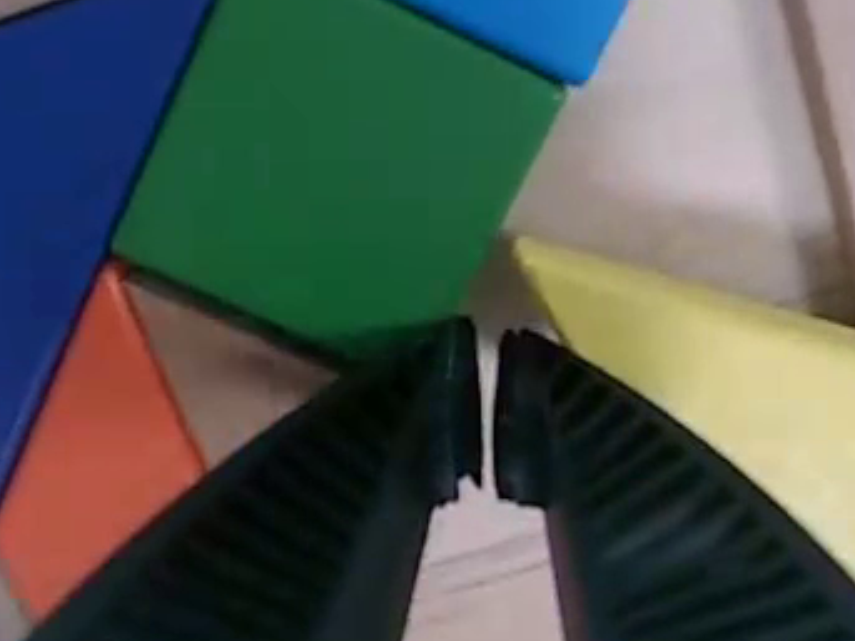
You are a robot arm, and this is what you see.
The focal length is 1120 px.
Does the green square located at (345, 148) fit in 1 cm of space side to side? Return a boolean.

false

